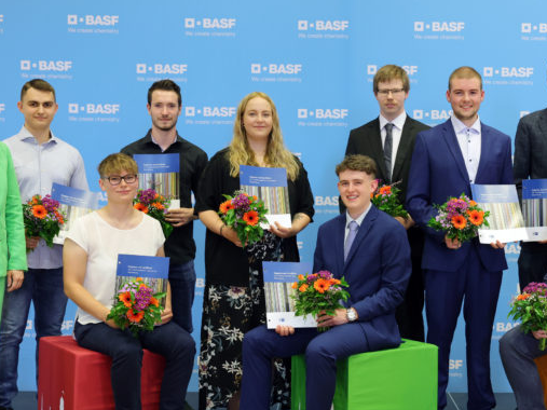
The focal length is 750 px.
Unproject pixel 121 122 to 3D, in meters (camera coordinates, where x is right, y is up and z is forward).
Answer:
(-1.15, 0.63, 5.83)

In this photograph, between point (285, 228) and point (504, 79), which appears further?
point (504, 79)

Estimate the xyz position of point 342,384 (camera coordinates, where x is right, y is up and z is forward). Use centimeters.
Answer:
(34, -90, 373)

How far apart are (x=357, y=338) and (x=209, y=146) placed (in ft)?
8.47

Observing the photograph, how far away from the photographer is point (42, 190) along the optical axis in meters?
4.56

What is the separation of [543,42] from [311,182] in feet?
6.74

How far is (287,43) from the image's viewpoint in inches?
226

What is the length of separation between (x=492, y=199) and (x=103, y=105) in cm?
312

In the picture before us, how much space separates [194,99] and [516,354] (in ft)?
10.3

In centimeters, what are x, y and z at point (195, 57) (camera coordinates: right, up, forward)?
(-59, 112, 579)

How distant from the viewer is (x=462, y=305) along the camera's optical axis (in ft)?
15.5

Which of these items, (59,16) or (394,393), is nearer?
(394,393)

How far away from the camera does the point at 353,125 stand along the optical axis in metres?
5.71

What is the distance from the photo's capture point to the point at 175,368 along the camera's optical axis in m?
3.95

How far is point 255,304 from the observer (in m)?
4.20

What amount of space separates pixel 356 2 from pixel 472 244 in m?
2.33

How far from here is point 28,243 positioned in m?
4.42

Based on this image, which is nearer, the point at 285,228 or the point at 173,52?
the point at 285,228

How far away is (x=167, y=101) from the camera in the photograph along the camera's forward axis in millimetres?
4586

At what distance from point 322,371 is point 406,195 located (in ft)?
4.20

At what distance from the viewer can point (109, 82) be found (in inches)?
230
